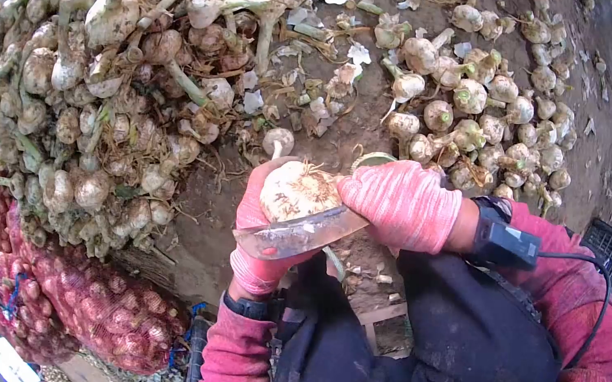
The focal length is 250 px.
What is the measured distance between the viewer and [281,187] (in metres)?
0.198

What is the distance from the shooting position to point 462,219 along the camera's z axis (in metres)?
0.199

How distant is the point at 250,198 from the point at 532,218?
0.924 feet

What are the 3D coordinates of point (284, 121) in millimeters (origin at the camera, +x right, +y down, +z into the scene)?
(-37, -117, 411)

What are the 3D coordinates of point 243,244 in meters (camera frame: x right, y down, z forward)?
(-0.043, 0.036, 0.164)

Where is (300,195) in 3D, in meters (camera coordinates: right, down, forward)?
(-0.004, 0.003, 0.199)

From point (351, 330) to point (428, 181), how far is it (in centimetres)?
18.7

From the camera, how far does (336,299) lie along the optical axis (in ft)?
0.985

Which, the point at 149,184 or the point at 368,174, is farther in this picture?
the point at 149,184

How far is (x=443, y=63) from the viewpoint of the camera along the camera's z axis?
327 mm

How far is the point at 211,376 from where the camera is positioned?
216 mm

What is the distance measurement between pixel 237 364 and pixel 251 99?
381 mm

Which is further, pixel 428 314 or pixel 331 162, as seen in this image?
pixel 331 162

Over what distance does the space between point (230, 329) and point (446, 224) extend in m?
0.225

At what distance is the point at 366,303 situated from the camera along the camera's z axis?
552 mm

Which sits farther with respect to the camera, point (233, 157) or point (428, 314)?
point (233, 157)

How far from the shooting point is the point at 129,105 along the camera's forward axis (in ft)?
0.921

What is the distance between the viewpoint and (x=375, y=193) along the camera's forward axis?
0.632 ft

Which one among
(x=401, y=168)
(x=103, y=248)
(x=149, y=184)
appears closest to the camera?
(x=401, y=168)

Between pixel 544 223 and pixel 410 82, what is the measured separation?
27.4cm

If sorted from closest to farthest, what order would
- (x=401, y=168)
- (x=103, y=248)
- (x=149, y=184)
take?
(x=401, y=168) → (x=149, y=184) → (x=103, y=248)

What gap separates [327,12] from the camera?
0.341m

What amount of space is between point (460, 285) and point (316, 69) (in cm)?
37.0
